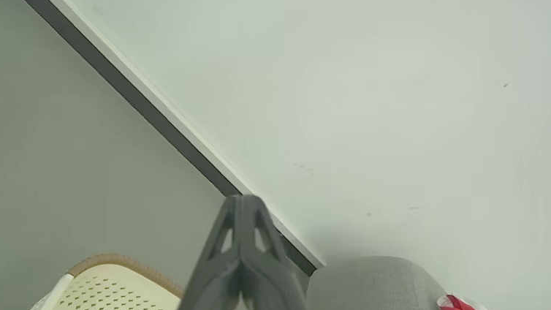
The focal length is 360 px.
the spot at [307, 218] distance from viewpoint (cm) = 83.7
the spot at [15, 264] distance from viewpoint (cm) = 40.4
the spot at [155, 119] distance from viewpoint (cm) = 72.4
the spot at [462, 277] distance from viewpoint (cm) = 89.5
the spot at [102, 2] distance from viewpoint (cm) = 60.9
